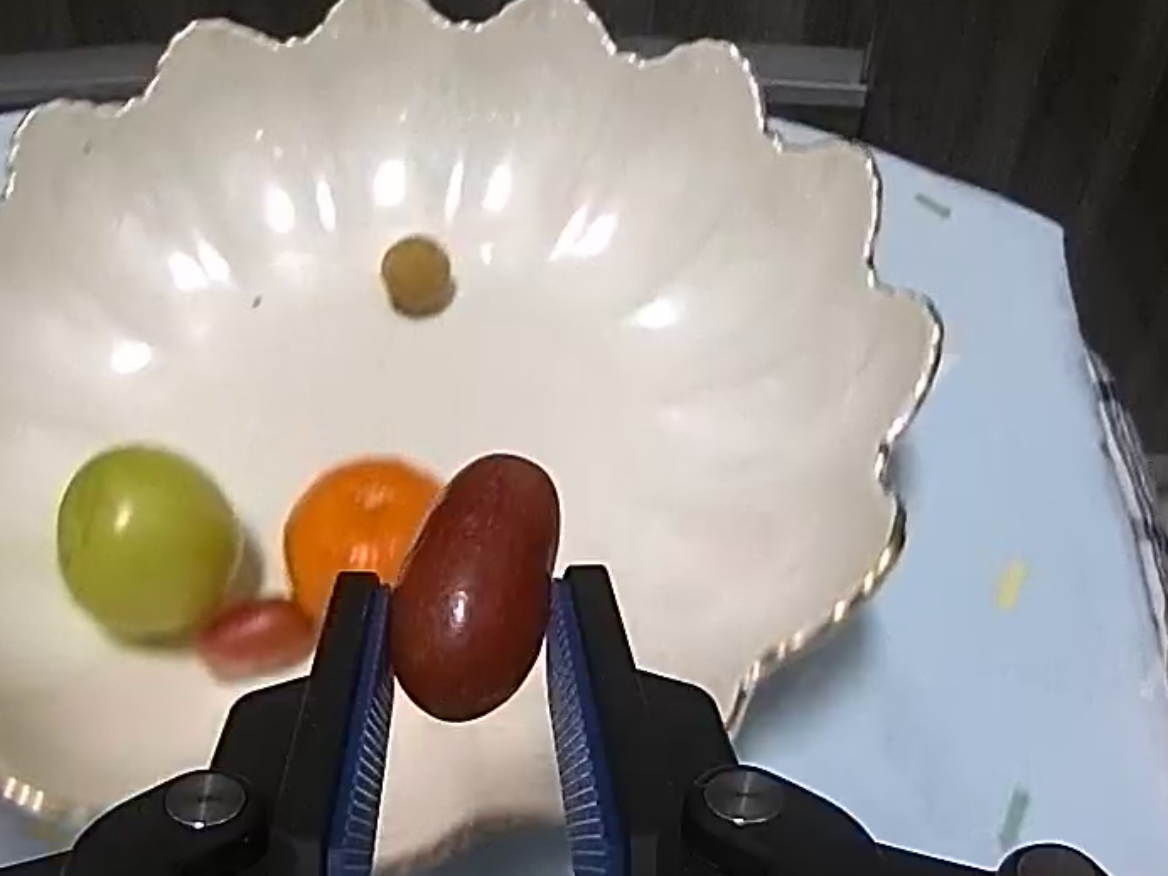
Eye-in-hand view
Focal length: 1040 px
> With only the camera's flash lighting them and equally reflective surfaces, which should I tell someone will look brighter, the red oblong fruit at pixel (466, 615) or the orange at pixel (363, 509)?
the red oblong fruit
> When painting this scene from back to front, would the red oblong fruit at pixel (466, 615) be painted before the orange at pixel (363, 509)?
no
